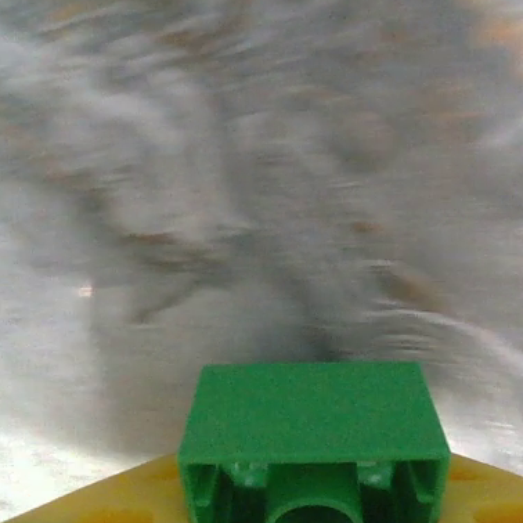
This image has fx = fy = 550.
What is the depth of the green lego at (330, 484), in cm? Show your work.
True size ≈ 3.3 cm
Endpoints: (183, 484), (443, 484)
Size in the image = 443 − 183 = 260 px
Distance = focal length × true size ÷ size in the image = 550 × 3.3 ÷ 260 = 7.0 cm
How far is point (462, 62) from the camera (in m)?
0.072
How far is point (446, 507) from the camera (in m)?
0.071
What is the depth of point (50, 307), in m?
0.082
